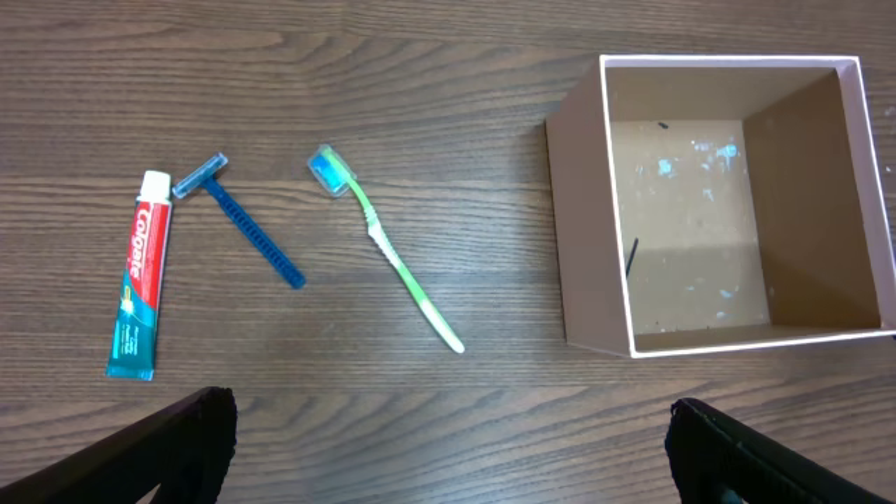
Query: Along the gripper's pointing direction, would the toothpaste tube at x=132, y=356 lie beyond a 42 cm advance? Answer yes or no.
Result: no
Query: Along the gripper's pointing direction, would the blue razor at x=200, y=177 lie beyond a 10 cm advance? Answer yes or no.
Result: yes
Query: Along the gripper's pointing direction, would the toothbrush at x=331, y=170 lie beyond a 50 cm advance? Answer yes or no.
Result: no
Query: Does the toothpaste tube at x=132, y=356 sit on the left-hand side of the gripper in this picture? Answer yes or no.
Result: yes
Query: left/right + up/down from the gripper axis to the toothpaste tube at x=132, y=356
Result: left: 0.218 m and down: 0.128 m
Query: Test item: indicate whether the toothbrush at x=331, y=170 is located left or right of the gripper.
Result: left
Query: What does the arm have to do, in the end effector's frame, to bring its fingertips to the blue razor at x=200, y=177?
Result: left: 0.178 m, down: 0.022 m and forward: 0.244 m
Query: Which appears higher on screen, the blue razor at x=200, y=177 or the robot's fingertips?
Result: the blue razor at x=200, y=177
